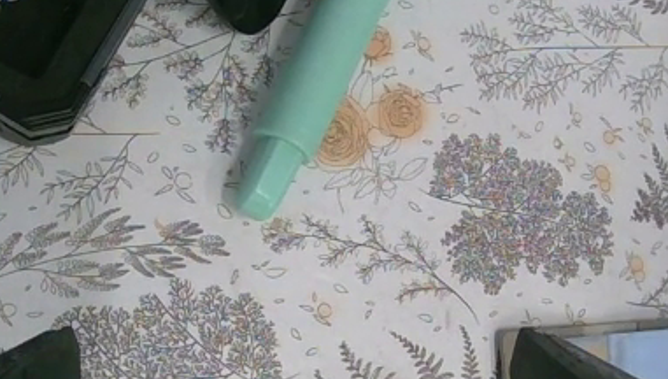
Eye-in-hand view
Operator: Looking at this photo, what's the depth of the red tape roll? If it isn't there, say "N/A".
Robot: N/A
Operator: Is the camera more than 360 mm away from the point at (661, 102)? Return a boolean.
Robot: True
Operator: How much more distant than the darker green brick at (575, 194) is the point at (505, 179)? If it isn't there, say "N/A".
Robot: N/A
Operator: Is the point at (344, 193) out past 910 mm from the camera? Return a boolean.
Robot: False
Operator: please estimate depth for the mint-green pen-like tube
If it isn't there, say "N/A".
Robot: Approx. 375 mm
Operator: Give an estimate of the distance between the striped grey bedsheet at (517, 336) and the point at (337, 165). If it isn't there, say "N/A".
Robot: N/A
